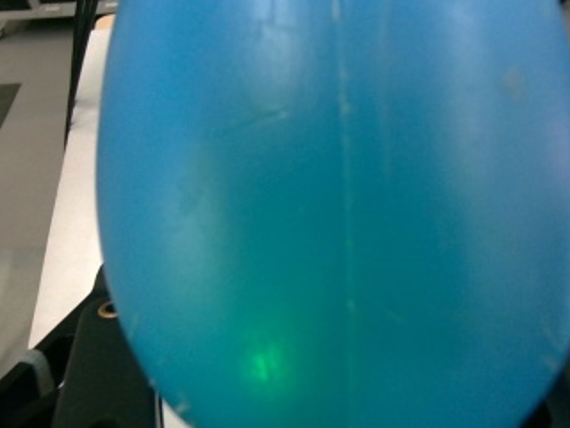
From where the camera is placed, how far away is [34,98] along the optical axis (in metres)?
1.453

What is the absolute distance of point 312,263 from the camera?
1.95 inches

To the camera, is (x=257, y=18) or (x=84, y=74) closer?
(x=257, y=18)

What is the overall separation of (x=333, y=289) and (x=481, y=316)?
0.070ft

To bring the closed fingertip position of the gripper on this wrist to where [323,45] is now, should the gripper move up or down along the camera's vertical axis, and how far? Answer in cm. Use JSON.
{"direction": "up", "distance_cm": 2.8}

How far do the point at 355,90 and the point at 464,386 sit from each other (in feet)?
0.141

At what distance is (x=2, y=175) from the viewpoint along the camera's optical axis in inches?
47.08

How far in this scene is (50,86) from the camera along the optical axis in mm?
1507

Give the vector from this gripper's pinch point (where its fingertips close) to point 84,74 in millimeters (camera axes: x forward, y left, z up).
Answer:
(349, 250, 177)

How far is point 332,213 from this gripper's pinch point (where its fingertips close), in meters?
0.064

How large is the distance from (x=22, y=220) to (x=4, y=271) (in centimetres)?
80.8

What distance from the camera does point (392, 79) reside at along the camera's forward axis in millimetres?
49

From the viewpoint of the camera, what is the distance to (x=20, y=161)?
1.235m

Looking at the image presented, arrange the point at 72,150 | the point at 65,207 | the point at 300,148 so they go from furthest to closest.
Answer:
the point at 72,150
the point at 65,207
the point at 300,148

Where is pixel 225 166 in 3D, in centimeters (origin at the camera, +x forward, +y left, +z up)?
(5.0, 0.8, 0.6)

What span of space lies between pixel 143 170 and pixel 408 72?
0.124 feet

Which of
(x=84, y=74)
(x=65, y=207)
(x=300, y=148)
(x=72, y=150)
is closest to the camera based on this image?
(x=300, y=148)

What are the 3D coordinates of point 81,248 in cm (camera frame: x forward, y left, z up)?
(30.5, 16.4, -2.8)

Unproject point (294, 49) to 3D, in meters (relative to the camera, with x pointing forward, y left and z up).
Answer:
(0.049, -0.001, 0.021)

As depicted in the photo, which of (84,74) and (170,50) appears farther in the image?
(84,74)

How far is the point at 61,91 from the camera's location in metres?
1.486

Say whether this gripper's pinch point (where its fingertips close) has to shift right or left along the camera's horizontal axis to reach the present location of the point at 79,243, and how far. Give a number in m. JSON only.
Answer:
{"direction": "left", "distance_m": 0.172}

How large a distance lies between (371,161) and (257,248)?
1.8cm

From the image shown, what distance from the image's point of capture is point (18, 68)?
5.189 ft

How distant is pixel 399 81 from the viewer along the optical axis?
5.0cm

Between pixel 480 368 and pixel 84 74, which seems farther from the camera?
pixel 84 74

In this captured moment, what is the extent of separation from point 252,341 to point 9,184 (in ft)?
4.642
